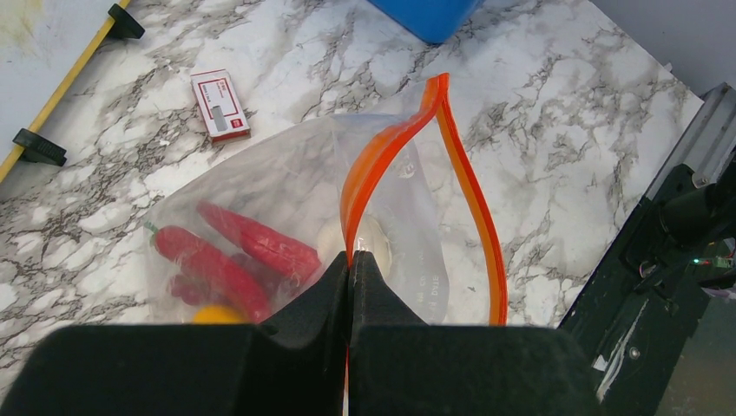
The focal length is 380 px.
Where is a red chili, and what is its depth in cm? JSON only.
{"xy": [203, 262], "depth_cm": 29.3}
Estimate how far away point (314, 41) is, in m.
0.433
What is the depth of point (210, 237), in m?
0.304
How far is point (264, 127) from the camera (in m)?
0.380
